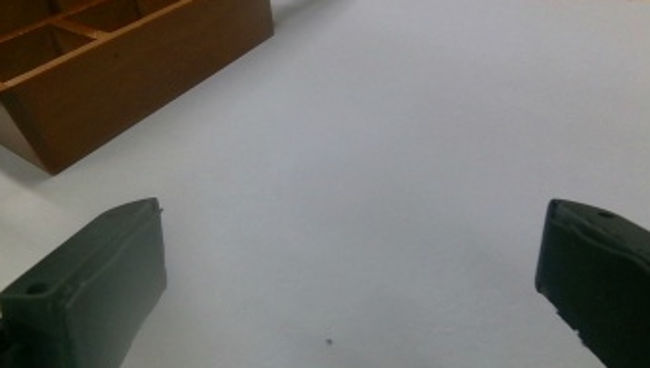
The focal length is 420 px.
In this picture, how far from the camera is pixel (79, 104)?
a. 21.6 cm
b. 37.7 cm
a
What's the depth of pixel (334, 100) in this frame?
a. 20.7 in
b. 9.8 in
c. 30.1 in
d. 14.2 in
b
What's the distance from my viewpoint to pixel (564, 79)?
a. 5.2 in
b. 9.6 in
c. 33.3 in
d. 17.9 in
b
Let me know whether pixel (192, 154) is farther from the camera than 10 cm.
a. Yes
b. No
a
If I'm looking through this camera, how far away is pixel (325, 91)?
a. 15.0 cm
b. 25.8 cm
b
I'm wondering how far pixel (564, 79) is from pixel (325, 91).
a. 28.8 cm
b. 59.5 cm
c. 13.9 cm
c
